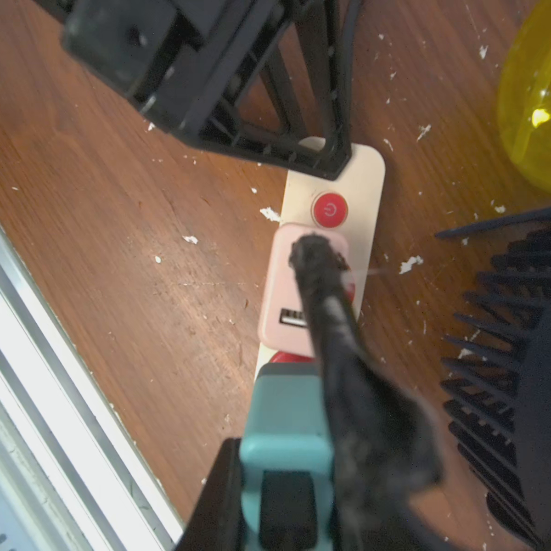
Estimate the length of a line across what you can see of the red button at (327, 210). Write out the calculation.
True size ≈ 1.9 cm
Endpoints: (312, 210), (348, 210)
Size in the image = 348 - 312 = 36 px
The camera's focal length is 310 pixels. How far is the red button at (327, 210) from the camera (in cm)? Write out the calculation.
Distance from the camera = focal length * true size / size in the image = 310 * 1.9 / 36 = 16.4 cm
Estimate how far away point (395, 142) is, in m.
0.165
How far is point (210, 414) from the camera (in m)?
0.188
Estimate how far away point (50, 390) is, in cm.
19.7
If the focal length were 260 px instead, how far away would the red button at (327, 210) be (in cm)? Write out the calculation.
Distance from the camera = focal length * true size / size in the image = 260 * 1.9 / 36 = 13.7 cm
